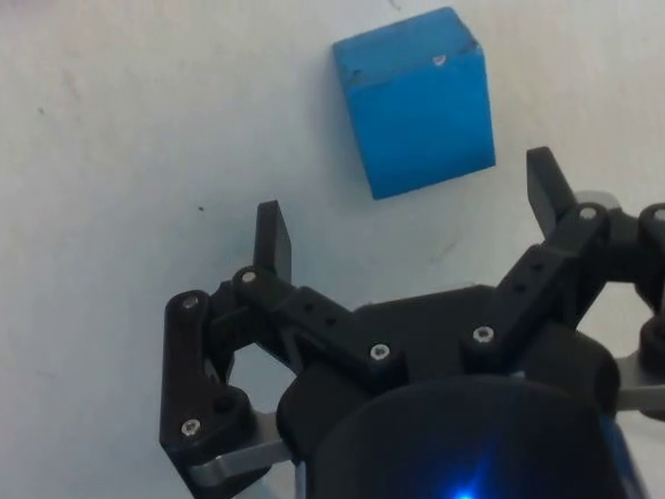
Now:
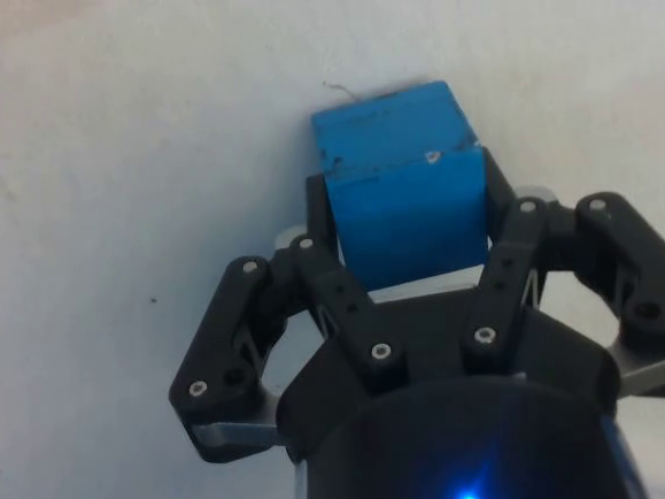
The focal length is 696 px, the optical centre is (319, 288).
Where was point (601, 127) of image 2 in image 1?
[637, 48]
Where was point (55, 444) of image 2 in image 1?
[106, 351]
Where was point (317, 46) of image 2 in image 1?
out of view
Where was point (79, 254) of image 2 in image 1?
[136, 157]
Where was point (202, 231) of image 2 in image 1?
[250, 140]
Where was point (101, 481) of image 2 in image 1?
[146, 393]
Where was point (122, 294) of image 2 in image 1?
[173, 201]
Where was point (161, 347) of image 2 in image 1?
[207, 258]
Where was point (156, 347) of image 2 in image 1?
[203, 258]
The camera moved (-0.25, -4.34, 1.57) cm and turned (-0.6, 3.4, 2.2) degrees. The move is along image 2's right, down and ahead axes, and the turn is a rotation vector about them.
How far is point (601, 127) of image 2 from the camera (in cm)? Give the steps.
In image 1: (637, 48)
Lens distortion: small
With the camera's turn undone = (637, 48) rotated by (0.6, -3.4, -2.2) degrees = (580, 35)
Parallax in y = 35 − 127 = -92 px
Pixels from centre = 35 − 288 = -253 px
Depth = (focal length × move down − pixels from centre × move ahead) / parallax = (696 × (-4.34) − (-253) × 1.57) / (-92) = (-3020.64 − (-397.21)) / (-92) = -2623.43 / (-92) = 28.5 cm
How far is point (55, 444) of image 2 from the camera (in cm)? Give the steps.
In image 1: (106, 351)
Lens distortion: small
With the camera's turn undone = (106, 351) rotated by (0.6, -3.4, -2.2) degrees = (63, 354)
Parallax in y = 354 − 444 = -90 px
Pixels from centre = 354 − 288 = 66 px
Depth = (focal length × move down − pixels from centre × move ahead) / parallax = (696 × (-4.34) − 66 × 1.57) / (-90) = (-3020.64 − 103.62) / (-90) = -3124.26 / (-90) = 34.7 cm
